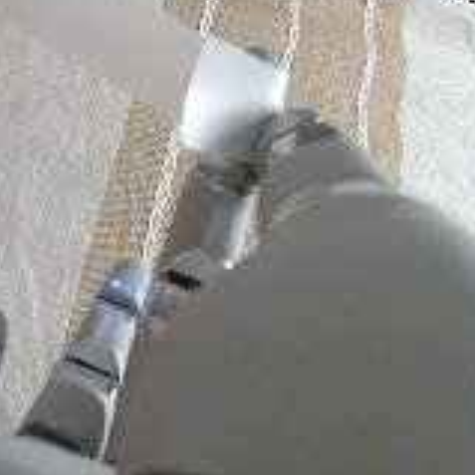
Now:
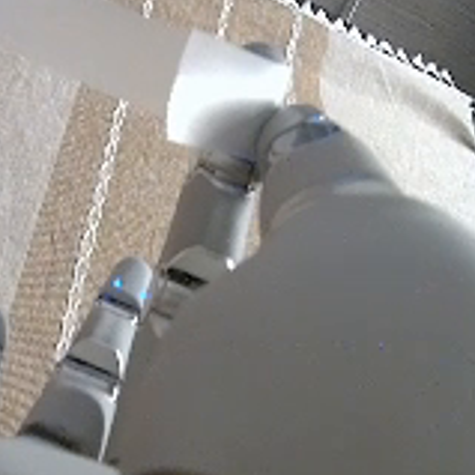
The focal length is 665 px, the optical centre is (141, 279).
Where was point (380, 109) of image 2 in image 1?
[466, 61]
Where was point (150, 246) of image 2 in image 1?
hidden
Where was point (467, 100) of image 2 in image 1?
out of view
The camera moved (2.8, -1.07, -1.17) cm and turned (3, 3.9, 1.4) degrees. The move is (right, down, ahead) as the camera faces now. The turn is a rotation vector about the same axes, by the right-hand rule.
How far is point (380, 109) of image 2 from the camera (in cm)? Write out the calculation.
Match in image 1: (466, 61)
Lens distortion: small, but non-square pixels can throw off triangulation
Depth by eye ~ 99.7 cm
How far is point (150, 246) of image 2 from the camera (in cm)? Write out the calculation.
Match in image 1: hidden, so can't triangulate
Depth by eye ~ 70.1 cm
